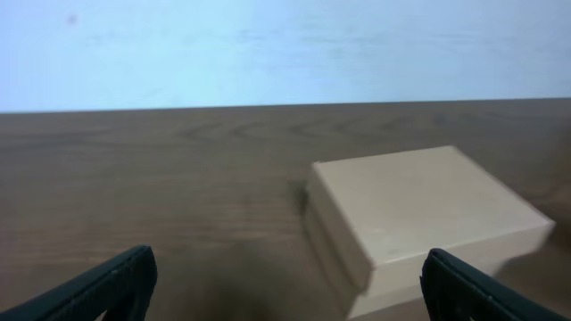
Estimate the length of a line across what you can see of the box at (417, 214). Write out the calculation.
True size ≈ 22.1 cm
Endpoints: (313, 246), (506, 187)
Apparent size = sqrt((506 - 313)^2 + (246 - 187)^2) = 202 px
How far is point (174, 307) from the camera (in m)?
0.286
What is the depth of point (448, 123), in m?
0.631
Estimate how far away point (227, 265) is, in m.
0.326
